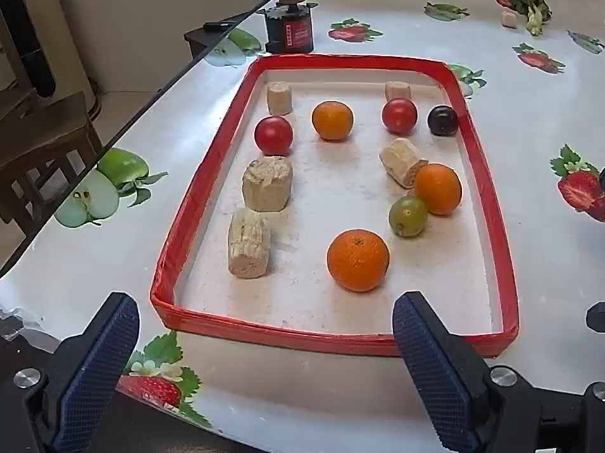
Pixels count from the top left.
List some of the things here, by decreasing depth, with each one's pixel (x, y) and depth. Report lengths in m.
- green round fruit: [119, 166]; 0.321 m
- orange fruit: [332, 120]; 0.313 m
- red cherry tomato: [273, 134]; 0.309 m
- red cherry tomato: [399, 115]; 0.308 m
- dark purple grape: [442, 120]; 0.307 m
- green round fruit: [95, 198]; 0.297 m
- orange fruit: [438, 186]; 0.239 m
- green round fruit: [408, 215]; 0.234 m
- red rimmed tray: [462, 263]; 0.225 m
- orange fruit: [358, 260]; 0.206 m

